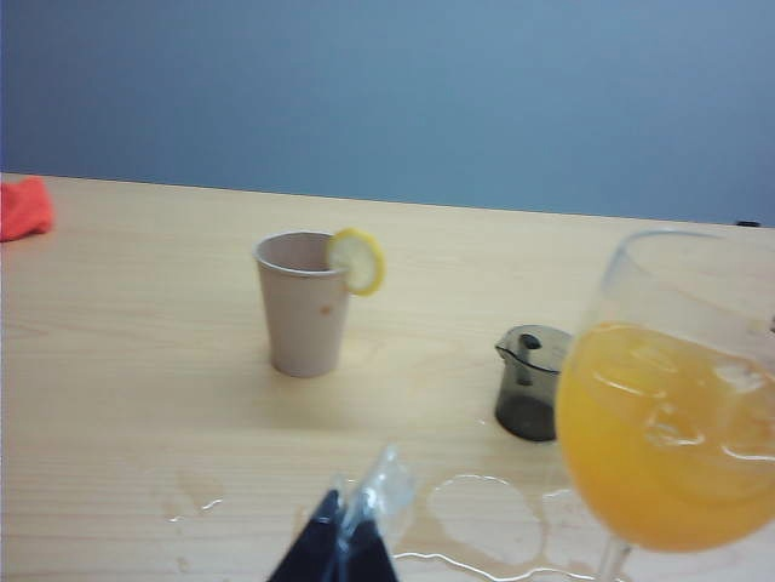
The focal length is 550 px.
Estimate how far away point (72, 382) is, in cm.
38.4
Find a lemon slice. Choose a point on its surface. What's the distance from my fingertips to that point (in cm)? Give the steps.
Where the fingertips would meet: at (344, 513), depth ≈ 9.5 cm
Lemon slice: at (354, 251), depth ≈ 37.1 cm
Forward = object depth - fingertip depth = 37.1 - 9.5 = 27.6 cm
Right of the fingertips ≈ -2.0 cm
Down from the fingertips ≈ -6.6 cm
Straight-line distance = √(forward² + right² + down²) = √(27.6² + (-2.0)² + (-6.6)²) = 28.4 cm
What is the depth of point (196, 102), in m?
0.711
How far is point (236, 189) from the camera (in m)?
0.769
